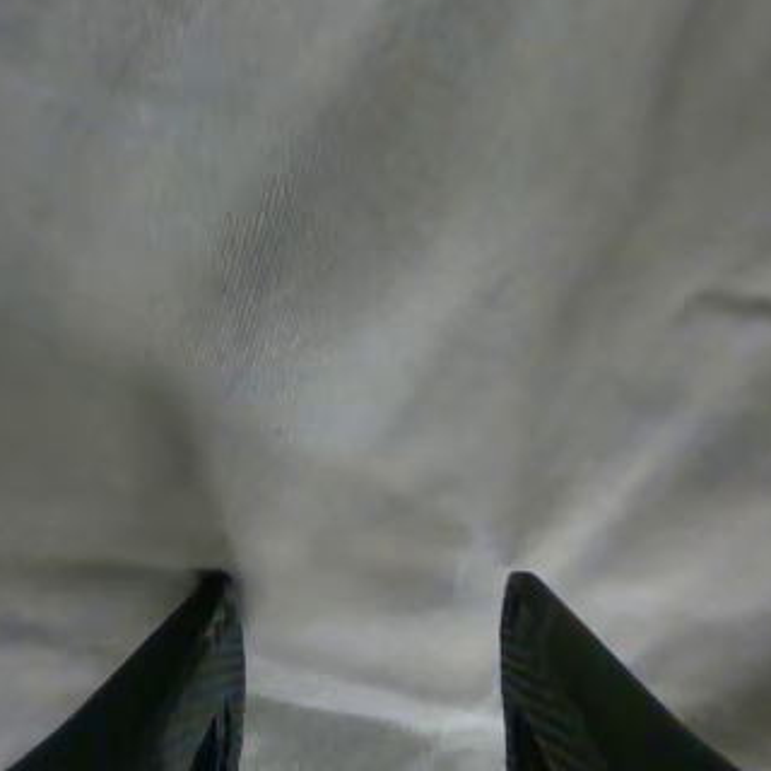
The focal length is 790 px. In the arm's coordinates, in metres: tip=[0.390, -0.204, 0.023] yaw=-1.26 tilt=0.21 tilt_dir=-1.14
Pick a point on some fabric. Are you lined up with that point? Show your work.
Fabric: at (449, 220)
Spot straight below the gripper: (341, 503)
Gap right in the picture ≈ 0.014 m
Gap up in the picture ≈ 0.042 m
Picture right, in the arm's axes = (cos(yaw), sin(yaw)) = (cos(-1.26), sin(-1.26)) = (0.306, -0.952)
Picture up, in the arm's axes = (-sin(yaw), cos(yaw)) = (0.952, 0.306)
Move = gap right × picture right + gap up × picture up = 0.014 × (0.306, -0.952) + 0.042 × (0.952, 0.306) = (0.044, 0.000) m
Goal = tip + move = (0.390, -0.204) + (0.044, 0.000) = (0.434, -0.204) m
Length of the move = √(0.044² + 0.000²) = 0.044 m
Lined up (within 0.02 m)? 0.044 ≥ 0.02, so no
